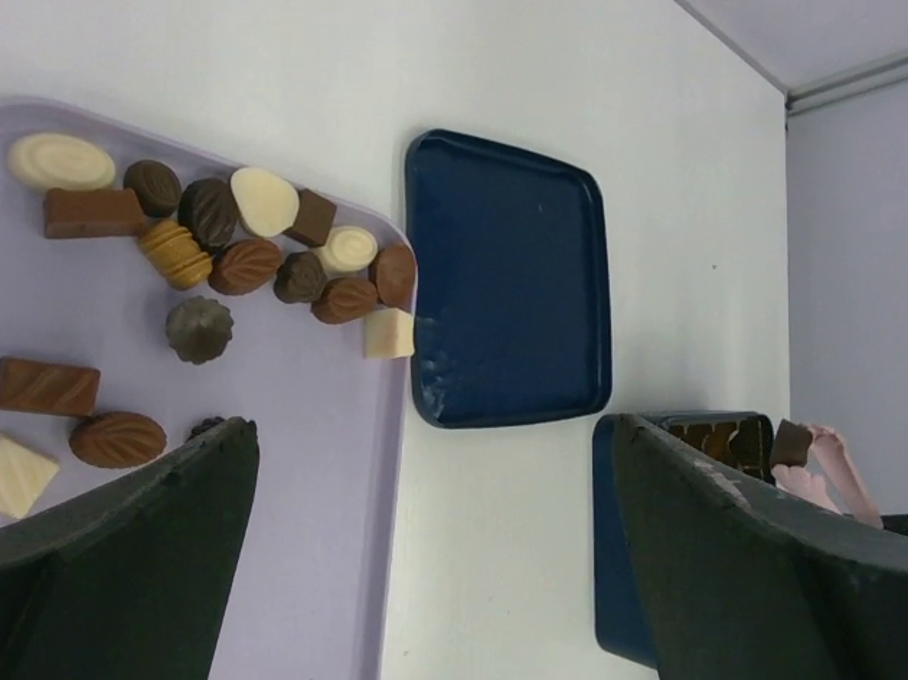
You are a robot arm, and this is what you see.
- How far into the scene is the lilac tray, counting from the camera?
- 257 mm
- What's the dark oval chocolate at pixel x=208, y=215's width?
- 29 mm
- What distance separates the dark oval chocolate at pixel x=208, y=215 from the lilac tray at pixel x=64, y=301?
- 70 mm
